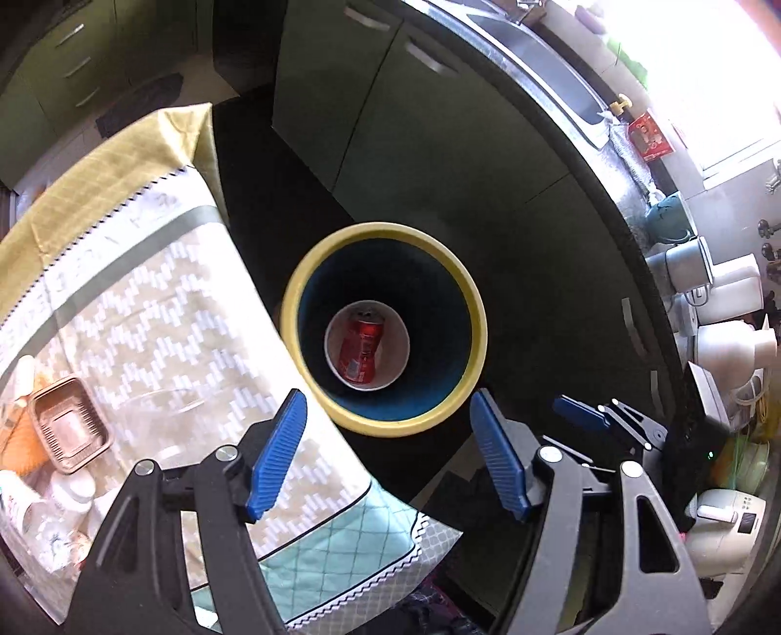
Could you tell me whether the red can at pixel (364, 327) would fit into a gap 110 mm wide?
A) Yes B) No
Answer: A)
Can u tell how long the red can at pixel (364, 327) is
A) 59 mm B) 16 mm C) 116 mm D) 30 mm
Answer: C)
